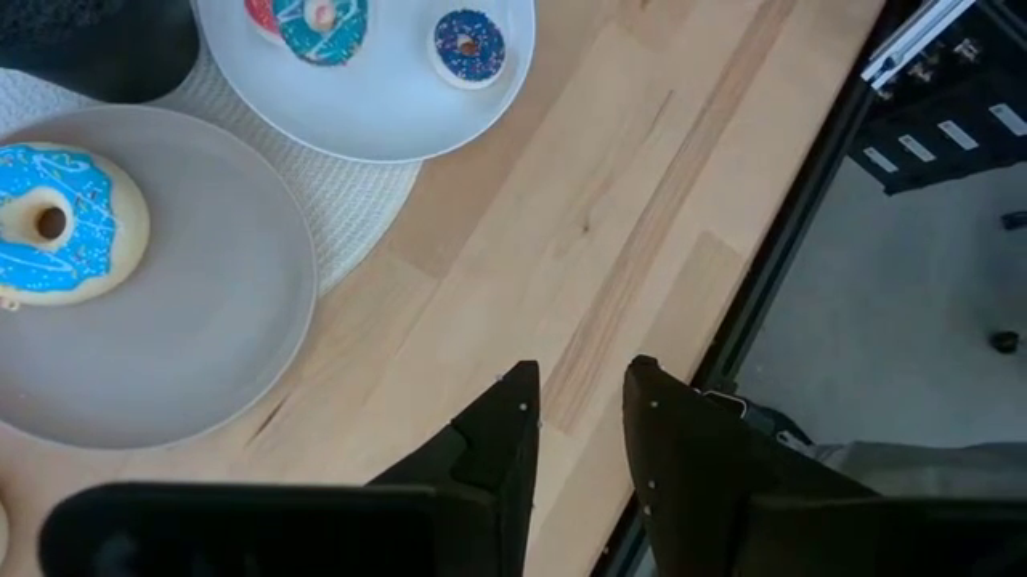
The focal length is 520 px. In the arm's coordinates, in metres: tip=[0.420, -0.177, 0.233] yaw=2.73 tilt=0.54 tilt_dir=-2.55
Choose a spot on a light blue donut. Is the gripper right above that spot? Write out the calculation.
Light blue donut: at (48, 225)
Spot straight below the gripper: (424, 359)
Offset right in the image ≈ -0.196 m
Offset up in the image ≈ 0.072 m
Image right, in the arm's axes = (cos(yaw), sin(yaw)) = (cos(2.73), sin(2.73)) = (-0.916, 0.400)
Image up, in the arm's axes = (-sin(yaw), cos(yaw)) = (-0.400, -0.916)
Move = offset right × image right + offset up × image up = -0.196 × (-0.916, 0.400) + 0.072 × (-0.400, -0.916) = (0.151, -0.144) m
Goal = tip + move = (0.420, -0.177) + (0.151, -0.144) = (0.571, -0.321) m
Length of the move = √(0.151² + (-0.144)²) = 0.209 m
Lined up (within 0.02 m)? 0.209 ≥ 0.02, so no
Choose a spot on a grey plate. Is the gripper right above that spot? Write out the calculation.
Grey plate: at (209, 305)
Spot straight below the gripper: (424, 359)
Offset right in the image ≈ -0.125 m
Offset up in the image ≈ 0.033 m
Image right, in the arm's axes = (cos(yaw), sin(yaw)) = (cos(2.73), sin(2.73)) = (-0.916, 0.400)
Image up, in the arm's axes = (-sin(yaw), cos(yaw)) = (-0.400, -0.916)
Move = offset right × image right + offset up × image up = -0.125 × (-0.916, 0.400) + 0.033 × (-0.400, -0.916) = (0.101, -0.080) m
Goal = tip + move = (0.420, -0.177) + (0.101, -0.080) = (0.521, -0.257) m
Length of the move = √(0.101² + (-0.080)²) = 0.129 m
Lined up (within 0.02 m)? 0.129 ≥ 0.02, so no
